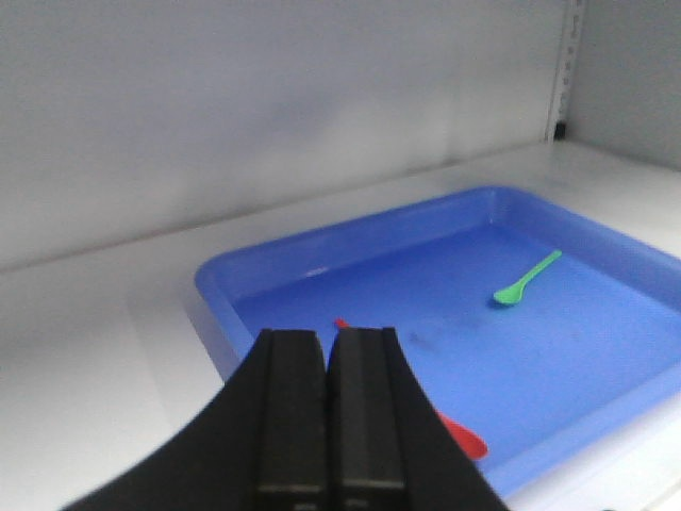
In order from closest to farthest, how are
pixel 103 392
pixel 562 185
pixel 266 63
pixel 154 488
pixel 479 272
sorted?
pixel 154 488, pixel 103 392, pixel 479 272, pixel 266 63, pixel 562 185

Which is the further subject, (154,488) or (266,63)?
(266,63)

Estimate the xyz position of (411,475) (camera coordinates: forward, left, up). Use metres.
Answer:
(0.073, -0.011, -0.033)

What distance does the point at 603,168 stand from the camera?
2.149ft

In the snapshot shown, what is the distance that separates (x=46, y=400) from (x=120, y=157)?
0.765 ft

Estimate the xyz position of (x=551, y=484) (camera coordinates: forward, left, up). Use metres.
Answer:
(0.261, -0.110, -0.125)

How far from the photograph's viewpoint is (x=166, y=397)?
1.050ft

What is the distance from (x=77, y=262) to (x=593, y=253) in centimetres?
44.6

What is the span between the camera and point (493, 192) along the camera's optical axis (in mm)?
515

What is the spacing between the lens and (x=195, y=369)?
339 millimetres

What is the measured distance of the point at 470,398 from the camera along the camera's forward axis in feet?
1.017

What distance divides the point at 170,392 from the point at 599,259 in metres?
0.345

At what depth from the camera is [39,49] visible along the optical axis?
1.365 ft

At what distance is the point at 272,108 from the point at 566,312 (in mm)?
332

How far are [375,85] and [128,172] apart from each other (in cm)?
27.9

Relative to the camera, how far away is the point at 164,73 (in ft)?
1.543

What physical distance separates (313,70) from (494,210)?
0.231m

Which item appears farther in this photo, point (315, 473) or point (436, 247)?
point (436, 247)

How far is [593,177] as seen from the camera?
63.0cm

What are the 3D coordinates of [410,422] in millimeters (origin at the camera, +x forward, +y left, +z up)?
(85, -13, -31)

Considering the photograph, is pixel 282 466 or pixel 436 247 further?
pixel 436 247

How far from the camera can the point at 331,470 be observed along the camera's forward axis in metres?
0.076

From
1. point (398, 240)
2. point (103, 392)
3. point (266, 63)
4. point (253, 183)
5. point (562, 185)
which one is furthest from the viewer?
point (562, 185)
